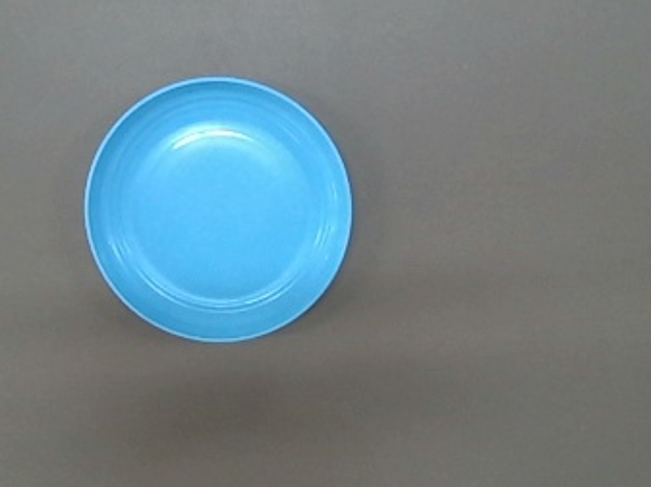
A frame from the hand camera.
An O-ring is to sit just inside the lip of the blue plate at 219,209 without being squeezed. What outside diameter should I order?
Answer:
184 millimetres
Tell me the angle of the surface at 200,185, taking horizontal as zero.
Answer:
1°
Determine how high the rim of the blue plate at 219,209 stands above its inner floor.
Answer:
19 millimetres
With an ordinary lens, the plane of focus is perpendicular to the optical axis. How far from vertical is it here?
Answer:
79°
